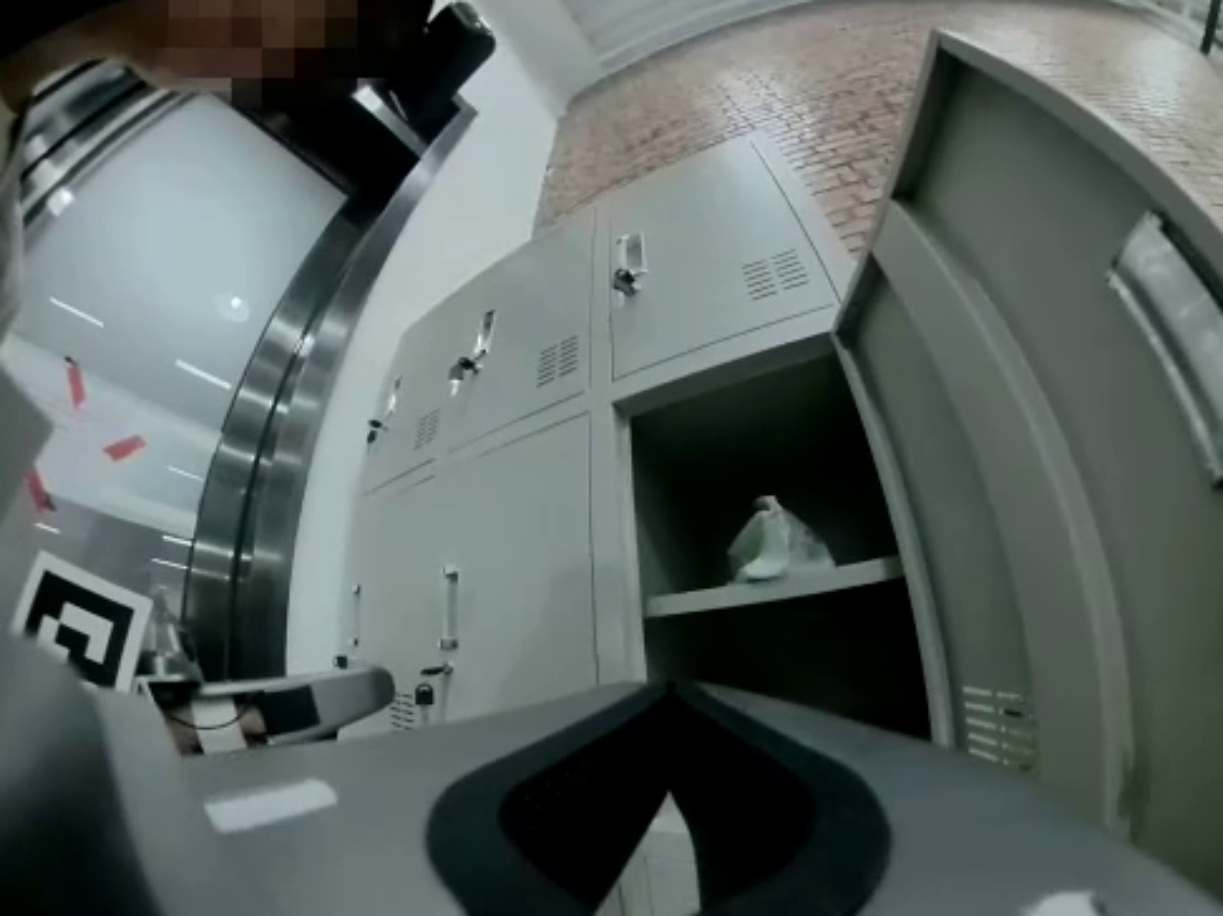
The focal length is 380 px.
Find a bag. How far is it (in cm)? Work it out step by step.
Pixel: (776, 537)
Opposite edges: (768, 498), (784, 577)
Size in pixels = sqrt((784 - 768)^2 + (577 - 498)^2) = 81 px
Actual size ≈ 7.8 cm
Distance = focal length * actual size / size in pixels = 380 * 7.8 / 81 = 36.6 cm
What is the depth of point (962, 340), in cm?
16.8
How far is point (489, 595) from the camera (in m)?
0.407
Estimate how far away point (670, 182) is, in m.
0.509
